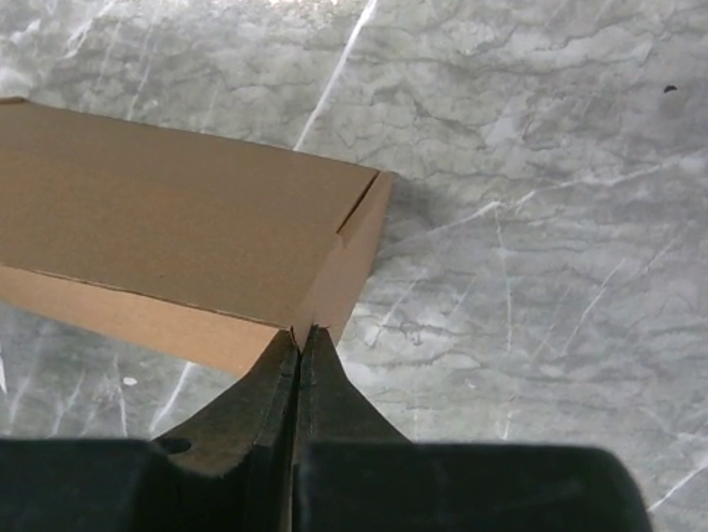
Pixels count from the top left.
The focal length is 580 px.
The camera sees the spot at <519, 285> at a depth of 9.9 in.
In camera coordinates, the spot at <185, 224> has a depth of 6.5 in.
The z-distance from the camera to the spot at <225, 160> is 8.7 in.
The distance between the camera and the spot at <616, 25> comes out to 8.3 in.
The distance between the lens and the spot at <417, 355> is 10.7 in.
The spot at <587, 59> is at a depth of 8.5 in.
